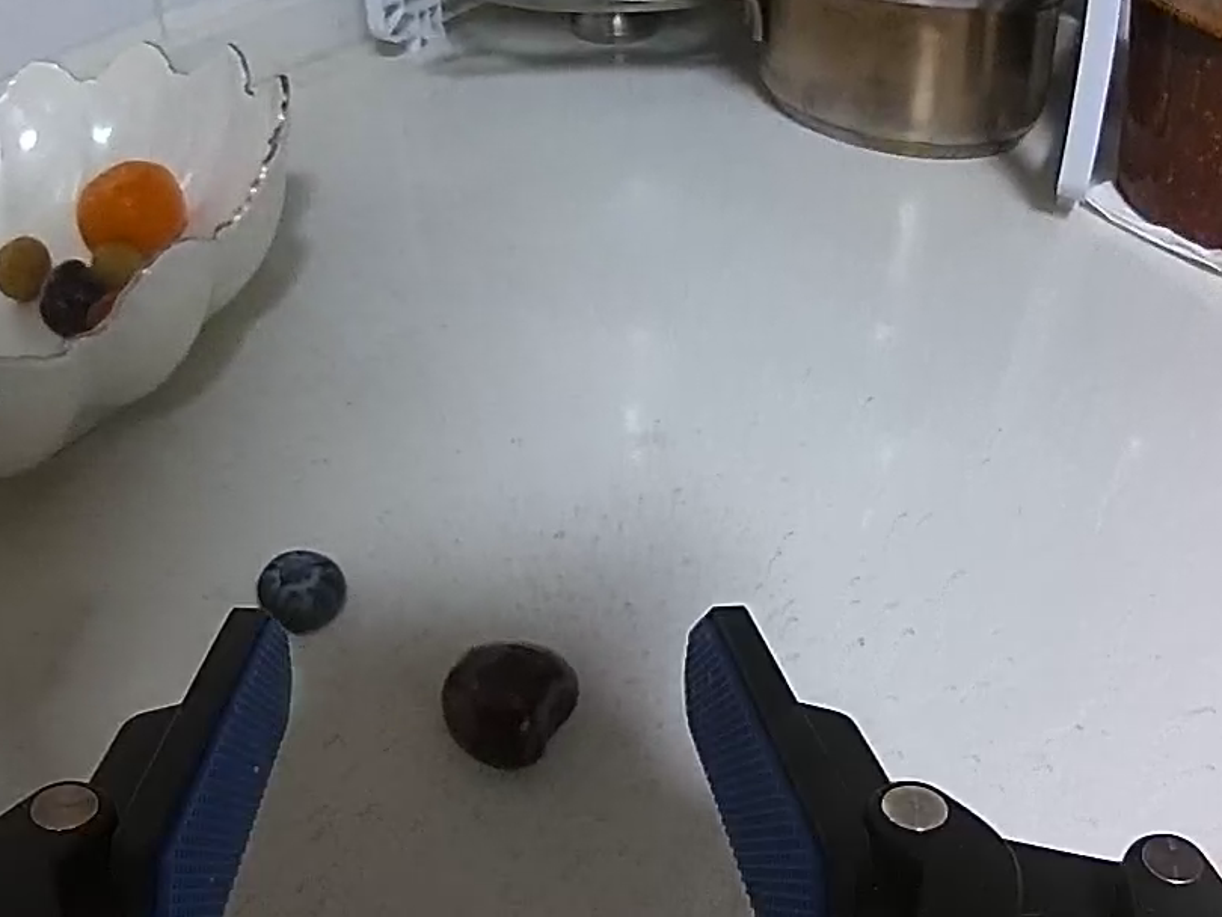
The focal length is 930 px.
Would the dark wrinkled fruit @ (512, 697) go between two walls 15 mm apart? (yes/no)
no
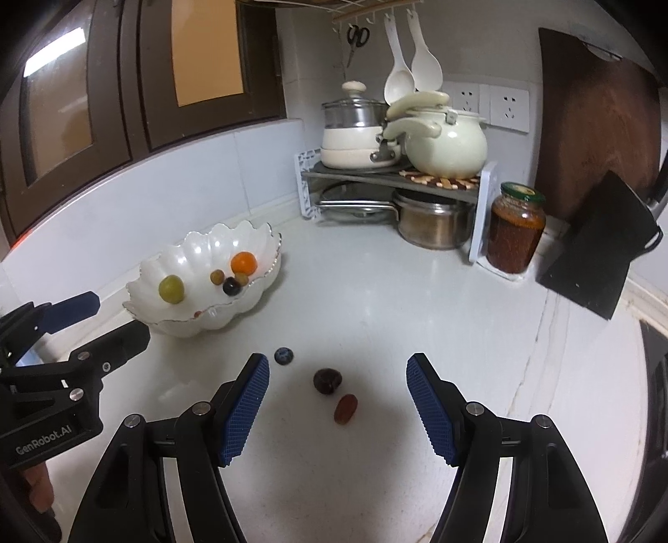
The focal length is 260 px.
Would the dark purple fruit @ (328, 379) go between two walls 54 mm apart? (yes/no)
yes
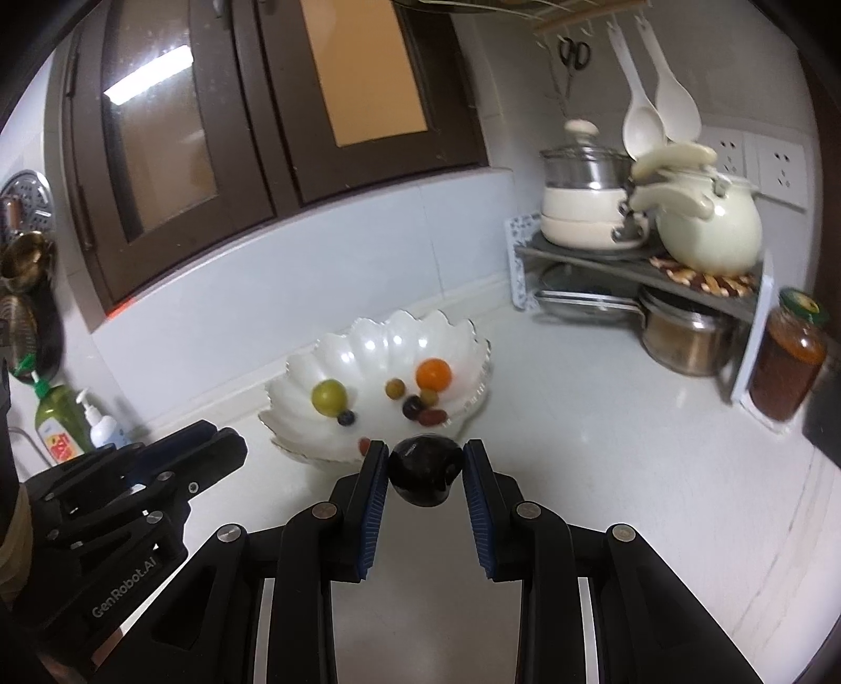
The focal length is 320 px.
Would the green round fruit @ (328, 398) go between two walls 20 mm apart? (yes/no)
no
